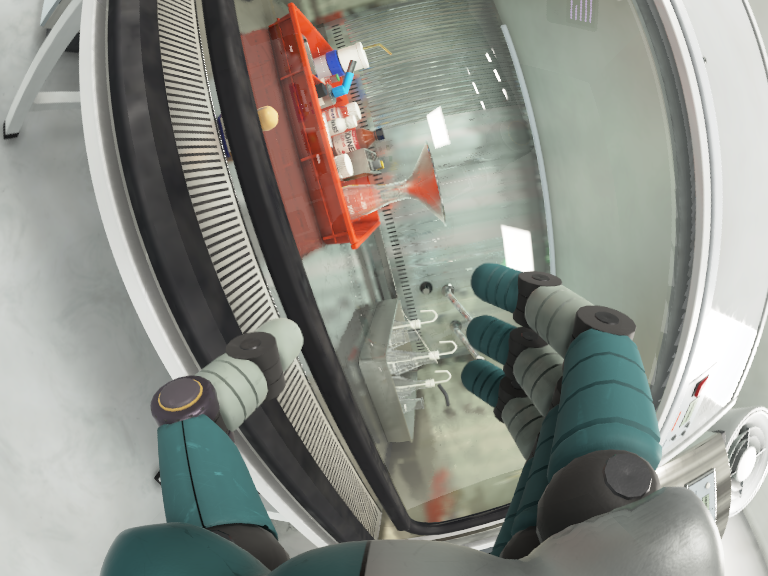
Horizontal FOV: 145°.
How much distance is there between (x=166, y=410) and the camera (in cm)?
10.1

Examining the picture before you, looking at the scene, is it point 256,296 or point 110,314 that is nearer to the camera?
point 256,296

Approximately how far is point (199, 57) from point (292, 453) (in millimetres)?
514

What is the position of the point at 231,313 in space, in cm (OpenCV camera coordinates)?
(-15.2, 2.5, 27.5)

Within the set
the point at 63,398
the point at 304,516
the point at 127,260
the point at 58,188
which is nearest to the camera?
the point at 127,260

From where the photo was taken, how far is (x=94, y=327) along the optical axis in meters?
0.62

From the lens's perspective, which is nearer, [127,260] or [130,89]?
[130,89]

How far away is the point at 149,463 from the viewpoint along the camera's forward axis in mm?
671

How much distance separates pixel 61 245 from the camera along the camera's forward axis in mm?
520

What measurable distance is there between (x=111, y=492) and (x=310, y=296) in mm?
977

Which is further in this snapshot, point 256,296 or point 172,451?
point 256,296

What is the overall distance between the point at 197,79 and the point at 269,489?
545 mm

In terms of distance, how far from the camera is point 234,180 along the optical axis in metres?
0.34

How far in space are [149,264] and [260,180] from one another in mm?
145

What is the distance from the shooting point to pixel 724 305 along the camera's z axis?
28.7 centimetres

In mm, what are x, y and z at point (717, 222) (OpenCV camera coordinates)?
(453, -89, 224)

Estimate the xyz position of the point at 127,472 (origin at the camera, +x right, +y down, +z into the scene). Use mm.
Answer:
(-797, 573, 576)

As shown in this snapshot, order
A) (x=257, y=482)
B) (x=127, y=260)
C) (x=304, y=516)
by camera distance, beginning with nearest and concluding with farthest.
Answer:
(x=127, y=260) < (x=257, y=482) < (x=304, y=516)

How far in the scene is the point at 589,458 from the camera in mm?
47

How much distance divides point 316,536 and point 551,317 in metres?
0.53

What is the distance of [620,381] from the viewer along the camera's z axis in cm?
6.4

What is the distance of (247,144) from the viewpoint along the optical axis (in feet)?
0.69

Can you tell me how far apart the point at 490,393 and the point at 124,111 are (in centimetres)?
36.6
